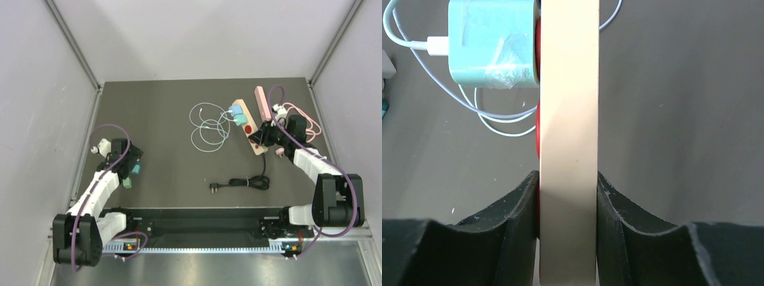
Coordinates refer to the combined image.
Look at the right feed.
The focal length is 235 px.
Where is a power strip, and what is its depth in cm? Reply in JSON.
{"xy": [567, 89], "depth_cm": 11.7}
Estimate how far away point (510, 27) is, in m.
0.119
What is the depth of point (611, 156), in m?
0.245
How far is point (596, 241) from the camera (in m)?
0.117
